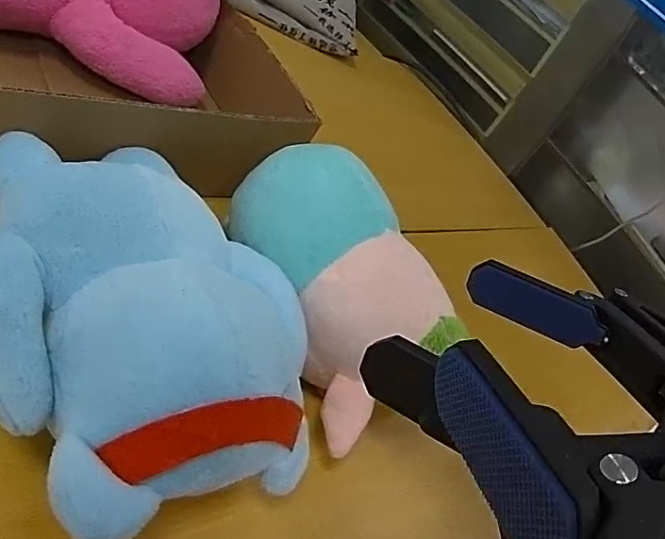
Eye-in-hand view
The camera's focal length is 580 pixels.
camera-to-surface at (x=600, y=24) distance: 0.790 meters
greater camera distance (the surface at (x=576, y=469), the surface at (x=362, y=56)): the surface at (x=362, y=56)
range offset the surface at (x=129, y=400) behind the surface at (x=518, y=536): 0.118 meters
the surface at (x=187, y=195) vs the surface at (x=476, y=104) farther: the surface at (x=476, y=104)
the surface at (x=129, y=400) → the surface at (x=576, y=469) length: 0.165 meters
